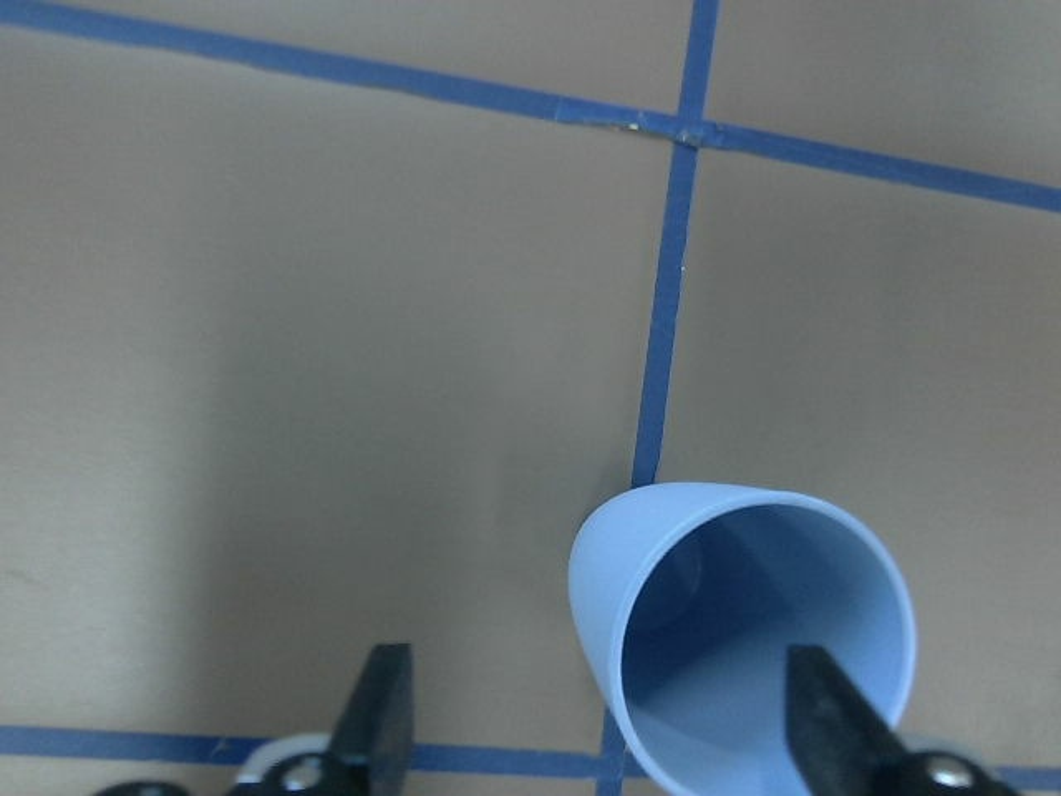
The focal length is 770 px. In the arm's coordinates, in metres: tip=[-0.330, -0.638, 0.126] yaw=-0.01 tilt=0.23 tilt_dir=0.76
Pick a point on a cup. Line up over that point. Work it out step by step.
Cup: at (698, 579)
Going straight down, the gripper lands at: (518, 574)
Error right in the image ≈ 0.066 m
Error up in the image ≈ -0.003 m
Image right, in the arm's axes = (cos(yaw), sin(yaw)) = (cos(-0.01), sin(-0.01)) = (1.000, -0.010)
Image up, in the arm's axes = (-sin(yaw), cos(yaw)) = (0.010, 1.000)
Move = error right * image right + error up * image up = 0.066 * (1.000, -0.010) + (-0.003) * (0.010, 1.000) = (0.066, -0.004) m
Goal = tip + move = (-0.330, -0.638) + (0.066, -0.004) = (-0.264, -0.642) m
Distance to move = sqrt(0.066^2 + (-0.004)^2) = 0.066 m
Lined up to begin with (within 0.02 m)? 0.066 >= 0.02, so no
